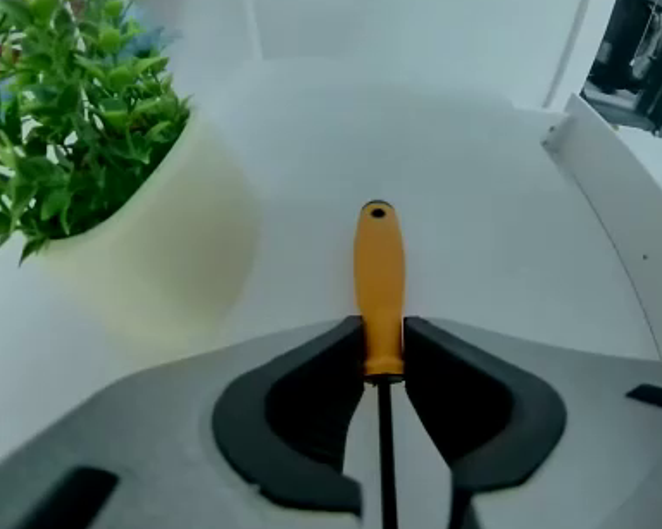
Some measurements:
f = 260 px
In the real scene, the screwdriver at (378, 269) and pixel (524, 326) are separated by 0.220 m, point to point.
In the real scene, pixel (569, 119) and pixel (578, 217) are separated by 0.186 m, point to point.
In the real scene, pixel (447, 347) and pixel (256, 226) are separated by 0.143 m, point to point.
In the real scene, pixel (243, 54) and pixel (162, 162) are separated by 0.367 m, point to point.
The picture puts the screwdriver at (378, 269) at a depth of 0.126 m.
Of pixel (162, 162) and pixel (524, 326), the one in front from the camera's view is pixel (162, 162).
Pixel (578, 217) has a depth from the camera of 0.279 m.
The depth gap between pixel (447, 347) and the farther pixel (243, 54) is 0.240 m.
